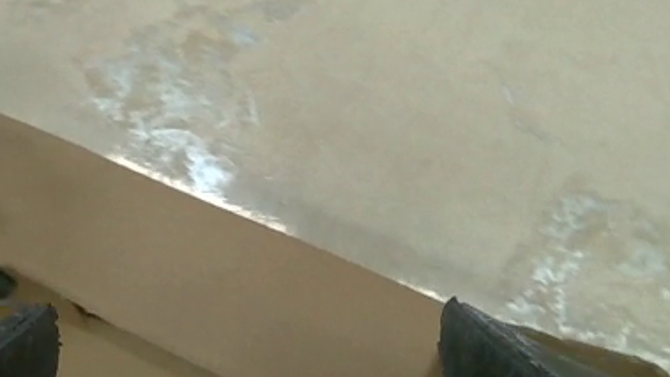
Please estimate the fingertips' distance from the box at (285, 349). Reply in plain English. Close to 5.5 centimeters.
